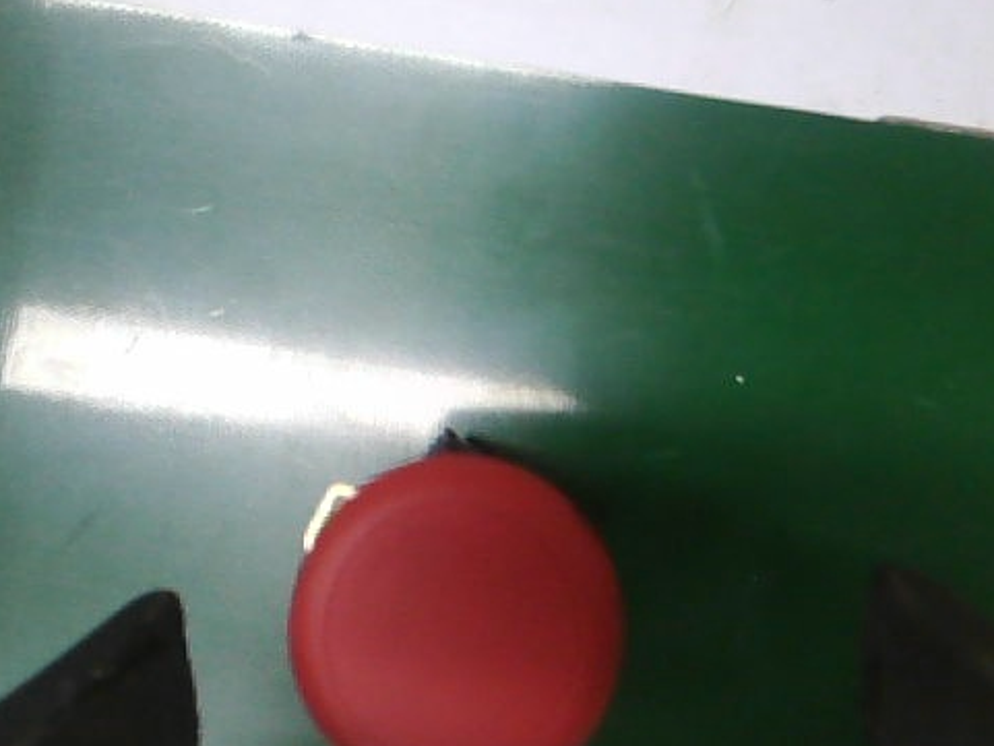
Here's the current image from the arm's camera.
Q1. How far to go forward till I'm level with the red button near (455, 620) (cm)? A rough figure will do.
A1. 1 cm

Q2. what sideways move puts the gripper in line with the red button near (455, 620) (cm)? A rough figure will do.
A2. Left 1 cm

